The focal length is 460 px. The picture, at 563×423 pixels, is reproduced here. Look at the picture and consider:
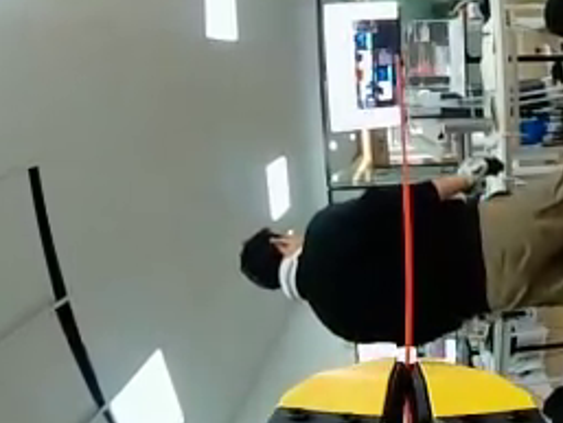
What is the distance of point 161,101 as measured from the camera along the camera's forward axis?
283.5 centimetres

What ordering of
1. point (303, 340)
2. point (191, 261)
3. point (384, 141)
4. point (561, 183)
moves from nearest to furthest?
1. point (561, 183)
2. point (191, 261)
3. point (303, 340)
4. point (384, 141)

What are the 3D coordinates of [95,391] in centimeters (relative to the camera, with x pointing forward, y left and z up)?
(214.2, 101.2, -92.2)

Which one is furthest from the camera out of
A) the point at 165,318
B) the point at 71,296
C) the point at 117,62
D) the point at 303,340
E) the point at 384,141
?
the point at 384,141

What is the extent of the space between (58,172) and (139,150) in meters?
0.703

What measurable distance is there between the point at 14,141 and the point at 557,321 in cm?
375.9

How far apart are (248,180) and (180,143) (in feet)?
3.933

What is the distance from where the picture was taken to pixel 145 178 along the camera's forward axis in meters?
2.720

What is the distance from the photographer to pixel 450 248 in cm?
125.7

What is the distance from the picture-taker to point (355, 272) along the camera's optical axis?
1301 mm

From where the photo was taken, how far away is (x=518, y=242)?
1192mm

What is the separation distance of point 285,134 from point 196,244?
222.1 cm

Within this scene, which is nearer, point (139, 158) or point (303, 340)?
point (139, 158)

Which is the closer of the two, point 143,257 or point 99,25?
point 99,25

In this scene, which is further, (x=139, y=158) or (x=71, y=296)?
(x=139, y=158)

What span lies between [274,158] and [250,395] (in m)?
2.379

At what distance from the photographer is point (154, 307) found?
2.773m

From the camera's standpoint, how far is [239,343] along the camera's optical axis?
12.979 ft

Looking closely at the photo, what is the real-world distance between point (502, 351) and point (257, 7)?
147.35 inches

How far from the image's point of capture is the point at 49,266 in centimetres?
192.8

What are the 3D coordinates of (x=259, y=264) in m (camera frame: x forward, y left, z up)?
(1.493, 0.074, -0.169)

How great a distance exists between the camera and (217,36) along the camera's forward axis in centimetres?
350.8

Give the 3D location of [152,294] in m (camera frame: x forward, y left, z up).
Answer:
(2.769, 0.818, -0.515)
